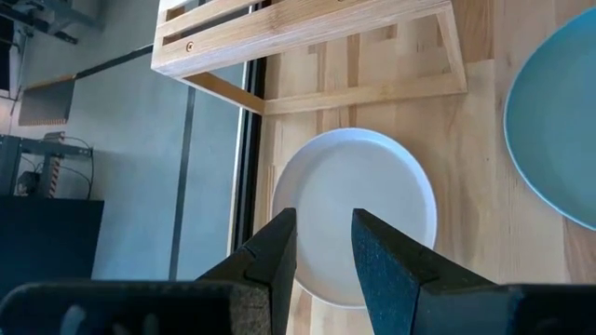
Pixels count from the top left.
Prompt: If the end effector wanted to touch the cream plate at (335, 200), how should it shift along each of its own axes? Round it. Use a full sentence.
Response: In the end effector's frame, the offset from the fingertips to the cream plate at (335, 200) is 1 in to the right, 4 in down and 9 in forward.

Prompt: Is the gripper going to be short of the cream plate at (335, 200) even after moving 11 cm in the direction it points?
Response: Yep.

